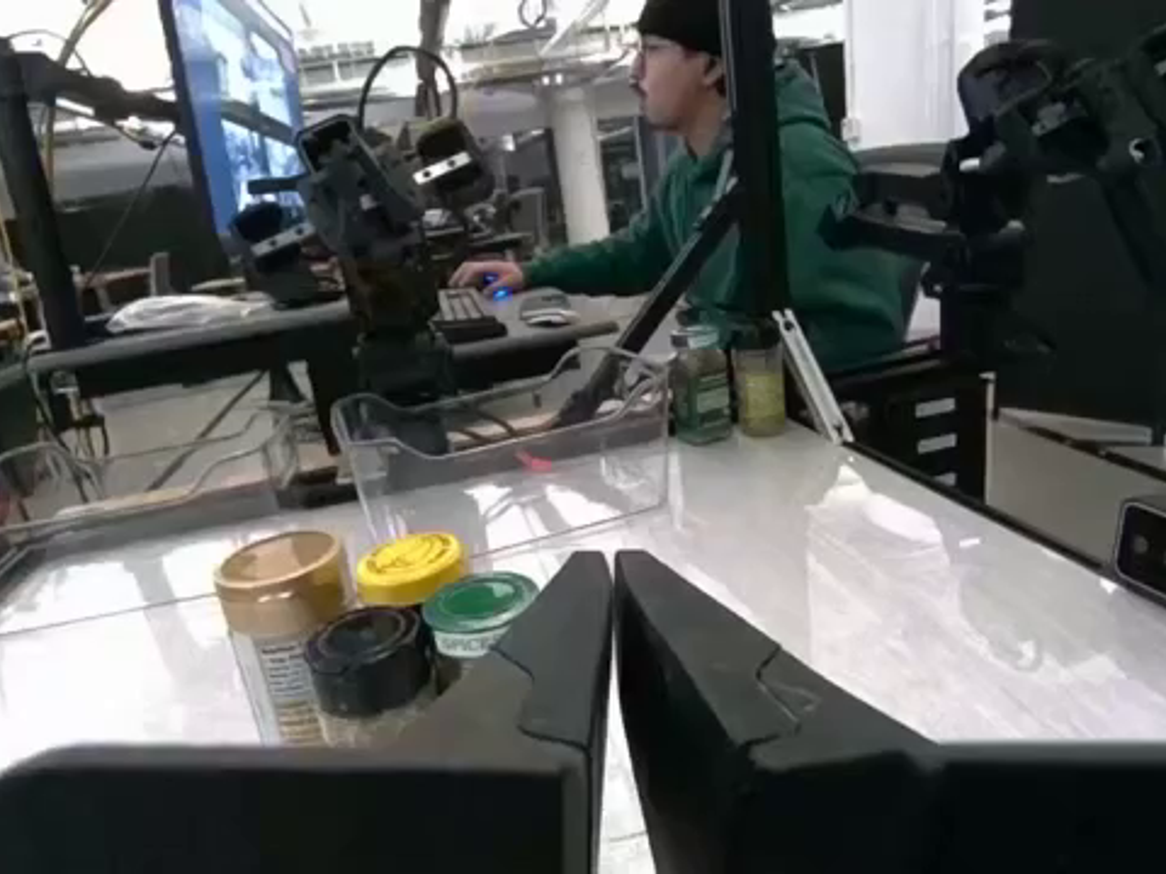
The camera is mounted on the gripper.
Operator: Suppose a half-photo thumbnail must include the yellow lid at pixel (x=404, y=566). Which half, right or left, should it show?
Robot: Left.
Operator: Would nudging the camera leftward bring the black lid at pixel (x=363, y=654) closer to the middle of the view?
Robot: Yes.
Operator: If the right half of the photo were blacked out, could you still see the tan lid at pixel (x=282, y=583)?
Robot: Yes.
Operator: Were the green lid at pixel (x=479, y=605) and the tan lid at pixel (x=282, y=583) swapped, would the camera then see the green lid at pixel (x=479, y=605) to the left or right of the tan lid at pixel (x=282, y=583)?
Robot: Left.
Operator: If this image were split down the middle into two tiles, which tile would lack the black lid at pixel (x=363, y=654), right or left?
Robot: Right.
